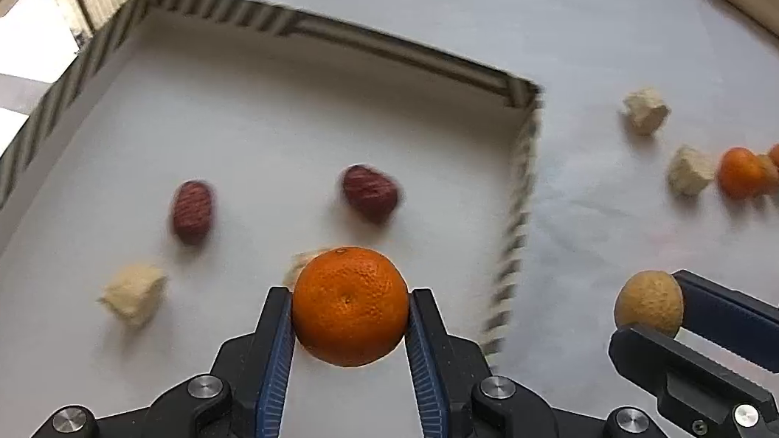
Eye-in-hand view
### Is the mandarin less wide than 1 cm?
no

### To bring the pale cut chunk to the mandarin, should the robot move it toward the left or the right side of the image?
right

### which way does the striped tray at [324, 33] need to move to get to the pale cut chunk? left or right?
left

